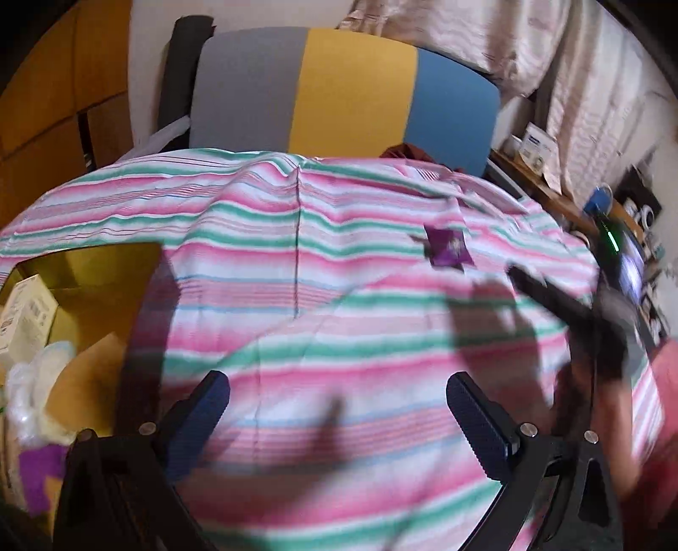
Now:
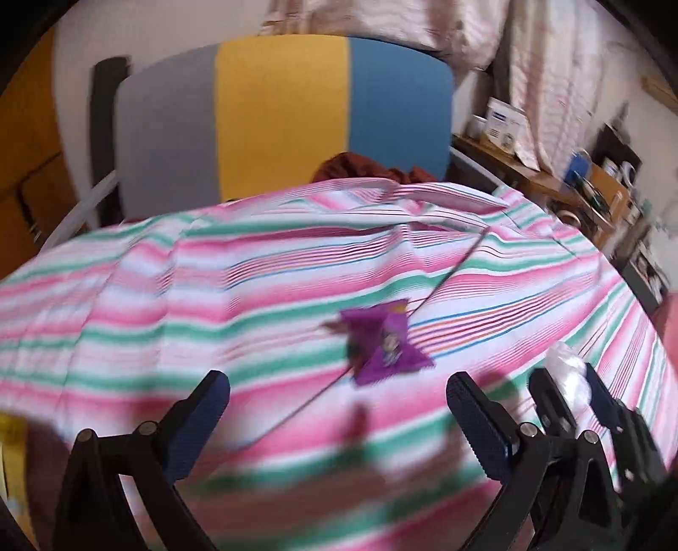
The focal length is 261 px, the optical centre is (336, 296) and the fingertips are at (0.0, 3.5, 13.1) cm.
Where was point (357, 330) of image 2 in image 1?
[432, 239]
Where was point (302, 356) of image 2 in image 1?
[399, 247]
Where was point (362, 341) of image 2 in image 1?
[434, 246]
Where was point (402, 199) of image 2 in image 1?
[453, 183]
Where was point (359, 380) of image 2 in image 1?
[434, 264]
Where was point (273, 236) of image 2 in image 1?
[368, 183]
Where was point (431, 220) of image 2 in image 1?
[472, 201]
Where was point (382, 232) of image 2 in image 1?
[439, 199]
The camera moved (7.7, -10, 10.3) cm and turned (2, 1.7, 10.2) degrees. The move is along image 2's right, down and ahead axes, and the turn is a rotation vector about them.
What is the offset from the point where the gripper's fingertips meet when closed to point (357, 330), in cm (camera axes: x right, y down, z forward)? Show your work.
In image 1: (432, 239)
Lens distortion: too large to triangulate
Depth ≈ 18.5 cm
Right of the camera = (x - centre x) * depth / focal length = (357 - 336) * 18.5 / 261 = 1.5 cm
Down from the camera = (y - centre y) * depth / focal length = (330 - 296) * 18.5 / 261 = 2.4 cm
From the fingertips = (right, down, depth) - fingertips = (1.5, 2.4, 18.5) - (0.0, 3.5, 13.1) = (1.5, -1.1, 5.4) cm
Would closing now pinch that exact spot? no
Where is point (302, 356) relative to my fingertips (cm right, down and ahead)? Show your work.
In image 1: (399, 247)
Lens distortion: small
Without the rotation = (399, 247) rotated by (-2, -1.7, -10.2) degrees = (382, 247)
Shift in y = 247 - 356 = -109 px
Pixels from centre = 247 - 296 = -49 px
Depth = (focal length * move down - pixels from centre * move ahead) / shift = (261 * (-10) - (-49) * 10.3) / (-109) = (-2610 - (-504.7)) / (-109) = -2105.3 / (-109) = 19.3 cm
Right of the camera = (x - centre x) * depth / focal length = (302 - 336) * 19.3 / 261 = -2.5 cm
Down from the camera = (y - centre y) * depth / focal length = (356 - 296) * 19.3 / 261 = 4.4 cm
From the fingertips = (right, down, depth) - fingertips = (-2.5, 4.4, 19.3) - (0.0, 3.5, 13.1) = (-2.5, 0.9, 6.2) cm
Would closing now pinch that exact spot? no
